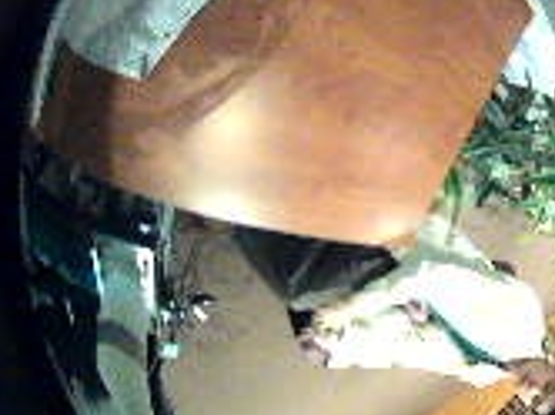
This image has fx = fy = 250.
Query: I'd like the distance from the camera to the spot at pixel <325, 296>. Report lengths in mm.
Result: 716 millimeters.
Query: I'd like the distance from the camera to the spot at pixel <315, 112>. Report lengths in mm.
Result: 347 millimeters.
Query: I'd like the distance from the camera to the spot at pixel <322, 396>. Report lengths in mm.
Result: 2079 millimeters.
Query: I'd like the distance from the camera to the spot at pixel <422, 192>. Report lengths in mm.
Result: 426 millimeters.
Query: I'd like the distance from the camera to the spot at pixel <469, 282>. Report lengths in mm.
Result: 566 millimeters.
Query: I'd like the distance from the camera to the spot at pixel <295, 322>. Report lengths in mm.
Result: 1030 millimeters.
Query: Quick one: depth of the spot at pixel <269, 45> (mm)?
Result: 305 millimeters.
